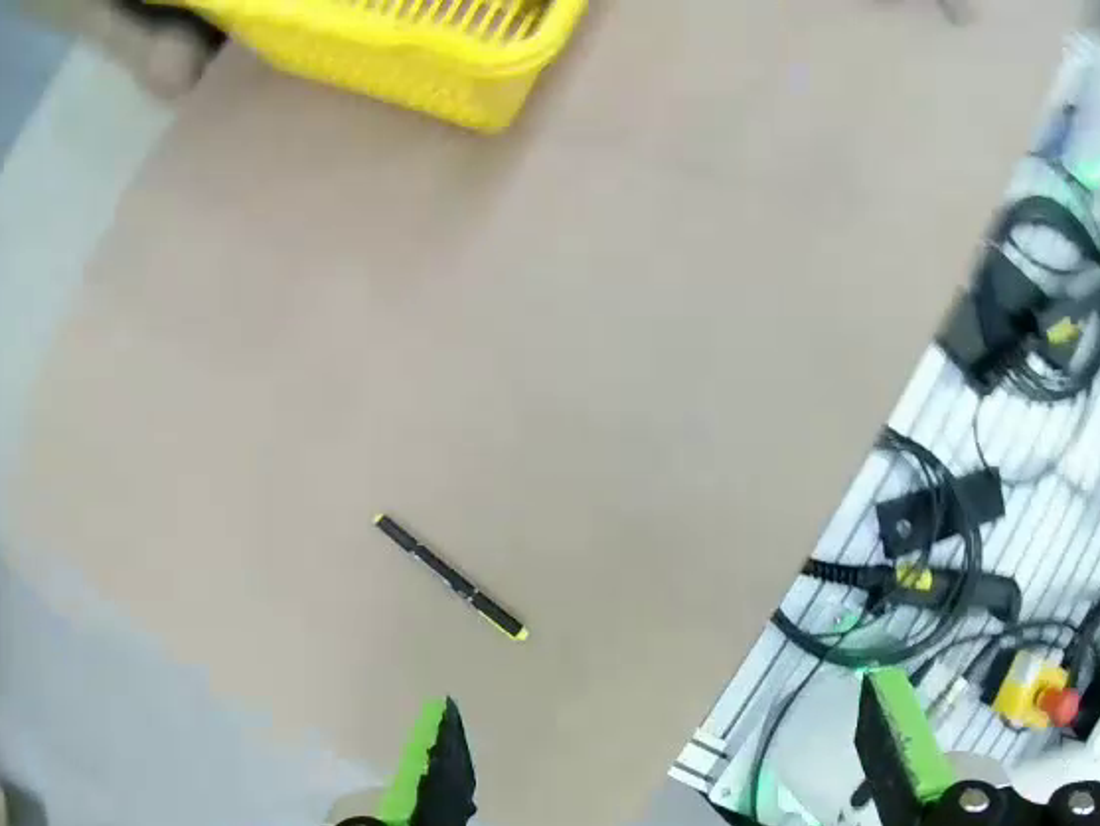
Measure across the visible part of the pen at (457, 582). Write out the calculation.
Real size ~ 13.4 cm
Endpoints: (375, 516), (524, 637)
Apparent size = sqrt((524 - 375)**2 + (637 - 516)**2) = 192 px
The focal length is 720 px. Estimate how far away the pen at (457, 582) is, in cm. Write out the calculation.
Depth = focal length * real size / apparent size = 720 * 13.4 / 192 = 50.2 cm
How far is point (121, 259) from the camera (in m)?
0.434
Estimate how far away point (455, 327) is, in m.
0.474
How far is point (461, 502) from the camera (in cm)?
48.8
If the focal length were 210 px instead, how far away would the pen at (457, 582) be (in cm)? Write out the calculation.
Depth = focal length * real size / apparent size = 210 * 13.4 / 192 = 14.7 cm
